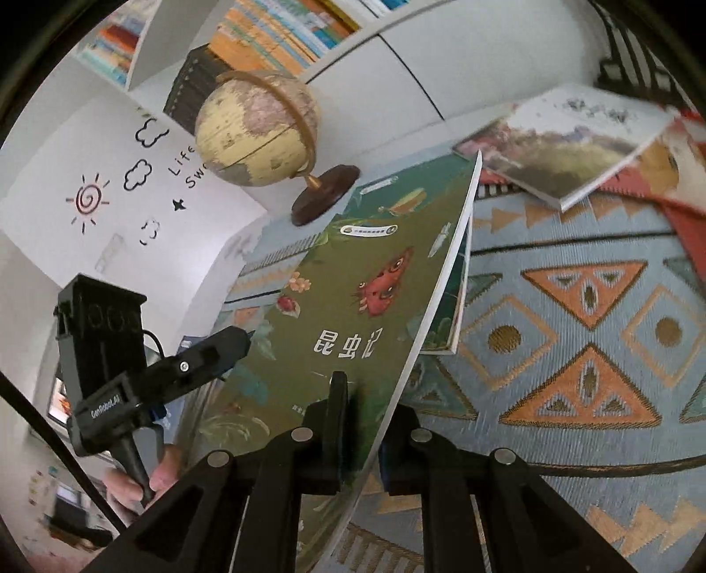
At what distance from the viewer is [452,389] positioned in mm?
139

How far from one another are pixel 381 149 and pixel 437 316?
0.361 m

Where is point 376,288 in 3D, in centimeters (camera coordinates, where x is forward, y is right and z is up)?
(18.1, 1.3, 1.6)

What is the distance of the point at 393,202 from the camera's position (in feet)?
0.878

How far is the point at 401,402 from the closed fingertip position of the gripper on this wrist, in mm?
41

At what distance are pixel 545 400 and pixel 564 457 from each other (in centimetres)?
3.1

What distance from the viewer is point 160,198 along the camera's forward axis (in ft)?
4.250

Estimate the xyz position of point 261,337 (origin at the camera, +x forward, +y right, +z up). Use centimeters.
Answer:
(20.2, -7.4, -1.9)

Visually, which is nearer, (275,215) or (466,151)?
(466,151)

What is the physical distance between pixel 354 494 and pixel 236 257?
65.2 cm

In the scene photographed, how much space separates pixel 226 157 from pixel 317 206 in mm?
158

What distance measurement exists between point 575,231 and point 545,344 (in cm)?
8.2

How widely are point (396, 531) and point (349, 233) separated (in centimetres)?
22.6

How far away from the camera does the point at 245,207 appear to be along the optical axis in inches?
69.81

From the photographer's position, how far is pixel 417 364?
0.535ft

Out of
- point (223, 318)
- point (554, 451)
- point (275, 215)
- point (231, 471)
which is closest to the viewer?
point (231, 471)

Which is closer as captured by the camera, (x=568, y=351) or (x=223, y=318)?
(x=568, y=351)

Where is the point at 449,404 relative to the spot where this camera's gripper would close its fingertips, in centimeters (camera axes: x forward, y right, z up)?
(0.7, 5.0, -1.4)

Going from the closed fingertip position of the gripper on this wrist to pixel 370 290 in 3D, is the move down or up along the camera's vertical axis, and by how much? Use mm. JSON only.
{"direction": "up", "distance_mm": 51}

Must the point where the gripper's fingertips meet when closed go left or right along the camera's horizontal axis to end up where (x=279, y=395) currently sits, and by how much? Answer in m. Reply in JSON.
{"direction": "left", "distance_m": 0.053}

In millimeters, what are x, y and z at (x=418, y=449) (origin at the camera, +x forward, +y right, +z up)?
(74, 19, -42)

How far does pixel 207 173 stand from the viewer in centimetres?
153.1

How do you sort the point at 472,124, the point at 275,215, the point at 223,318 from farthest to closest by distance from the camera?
the point at 275,215 → the point at 223,318 → the point at 472,124

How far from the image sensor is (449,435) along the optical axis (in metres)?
0.127

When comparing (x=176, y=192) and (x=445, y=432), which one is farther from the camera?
(x=176, y=192)

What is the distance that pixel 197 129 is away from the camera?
0.861 ft

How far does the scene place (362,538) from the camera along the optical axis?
4.65 inches
